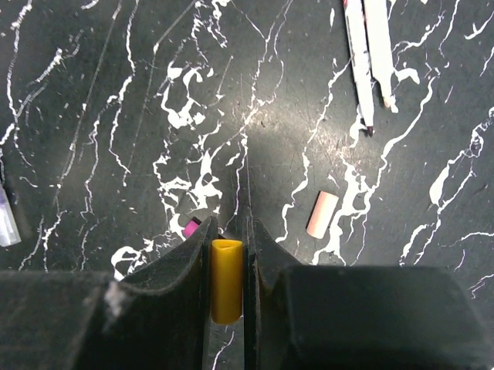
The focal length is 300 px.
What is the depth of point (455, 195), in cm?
20.6
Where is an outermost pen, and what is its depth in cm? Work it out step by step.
Location: (381, 49)
Edge pixels: (370, 54), (391, 52)
Size in the image = sqrt((391 - 370)^2 + (54 - 52)^2) = 21 px
Physical size ≈ 1.3 cm
Distance from the camera = focal length * physical size / size in the image = 300 * 1.3 / 21 = 18.6 cm
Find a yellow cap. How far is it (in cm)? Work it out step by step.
Location: (227, 253)
Edge pixels: (227, 240), (227, 323)
Size in the image = 323 - 240 = 83 px
Physical size ≈ 3.1 cm
Distance from the camera = focal length * physical size / size in the image = 300 * 3.1 / 83 = 11.2 cm
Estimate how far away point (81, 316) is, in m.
0.031
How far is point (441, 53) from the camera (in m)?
0.194
